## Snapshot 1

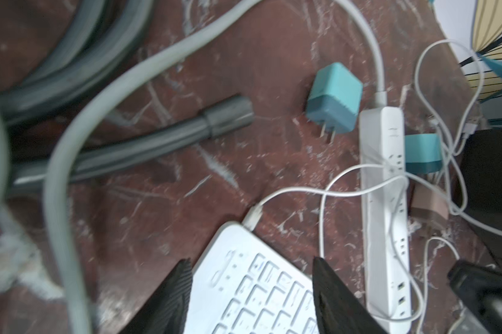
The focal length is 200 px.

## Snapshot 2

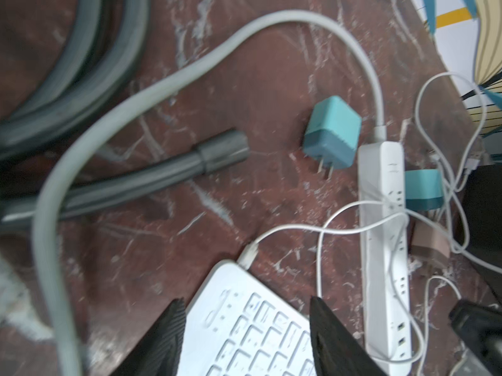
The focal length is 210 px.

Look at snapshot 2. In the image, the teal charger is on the right.
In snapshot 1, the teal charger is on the right.
